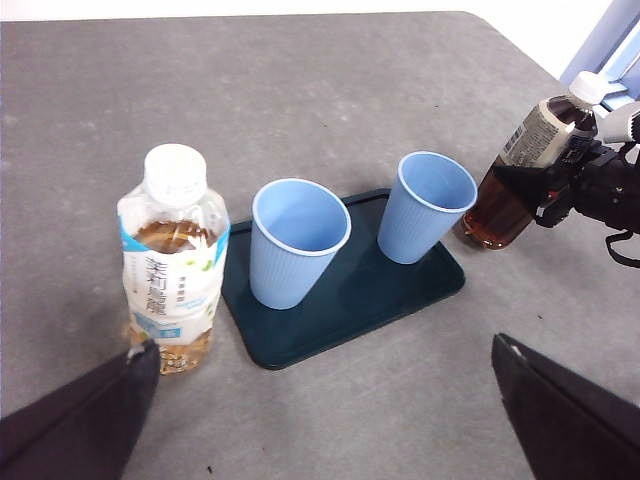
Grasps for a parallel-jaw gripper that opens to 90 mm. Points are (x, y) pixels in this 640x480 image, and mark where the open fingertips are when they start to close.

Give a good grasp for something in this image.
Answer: [[90, 202], [243, 187]]

